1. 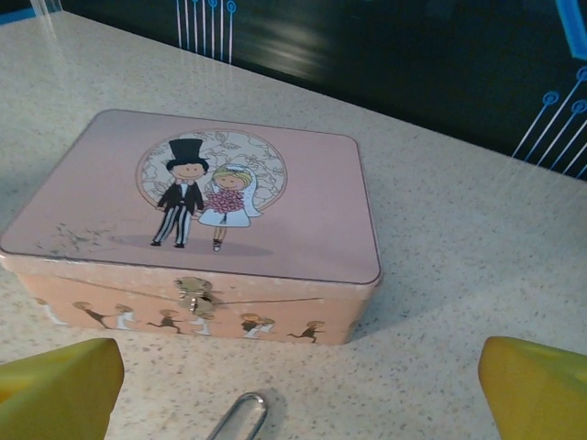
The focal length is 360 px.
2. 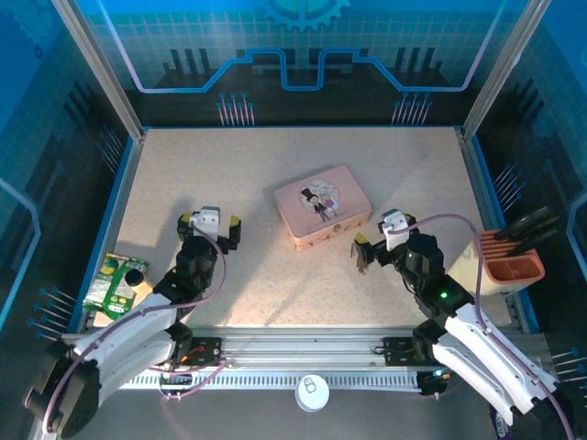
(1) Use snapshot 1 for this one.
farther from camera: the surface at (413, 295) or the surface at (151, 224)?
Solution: That would be the surface at (413, 295).
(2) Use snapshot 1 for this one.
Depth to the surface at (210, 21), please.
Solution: Looks like 622 mm.
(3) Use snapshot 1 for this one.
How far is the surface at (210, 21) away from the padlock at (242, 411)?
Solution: I'd say 622 mm.
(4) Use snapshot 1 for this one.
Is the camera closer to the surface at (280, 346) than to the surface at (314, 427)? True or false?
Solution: False
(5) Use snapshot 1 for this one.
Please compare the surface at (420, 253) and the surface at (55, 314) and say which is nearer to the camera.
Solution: Looks like the surface at (55, 314).
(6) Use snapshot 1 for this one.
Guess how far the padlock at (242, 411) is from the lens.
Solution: About 244 mm from the camera.
